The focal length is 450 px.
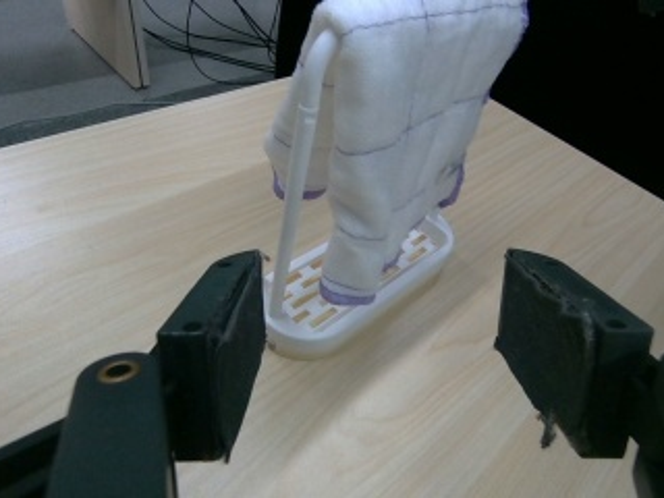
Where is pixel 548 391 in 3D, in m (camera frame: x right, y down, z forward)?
(0.040, 0.026, 0.081)

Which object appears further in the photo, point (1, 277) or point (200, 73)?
point (200, 73)

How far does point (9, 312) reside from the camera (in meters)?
0.269

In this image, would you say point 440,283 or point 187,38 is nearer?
point 440,283

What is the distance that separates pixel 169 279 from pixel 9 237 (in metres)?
0.110

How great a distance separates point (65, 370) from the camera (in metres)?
0.251

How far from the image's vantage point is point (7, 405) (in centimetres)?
23.4

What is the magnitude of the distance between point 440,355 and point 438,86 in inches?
6.99

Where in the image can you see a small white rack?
(366, 312)

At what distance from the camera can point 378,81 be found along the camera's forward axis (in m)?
0.158

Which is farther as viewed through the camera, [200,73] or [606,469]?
[200,73]

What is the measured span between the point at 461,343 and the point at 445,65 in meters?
0.190

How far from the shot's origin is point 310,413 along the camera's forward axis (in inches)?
10.08

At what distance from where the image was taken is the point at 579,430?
7.2 cm

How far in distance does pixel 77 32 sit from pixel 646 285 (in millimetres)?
2095

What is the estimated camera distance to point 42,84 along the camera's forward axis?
5.021ft

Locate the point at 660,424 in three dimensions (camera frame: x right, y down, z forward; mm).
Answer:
(46, 25, 61)

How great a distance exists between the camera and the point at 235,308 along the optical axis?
0.079 meters
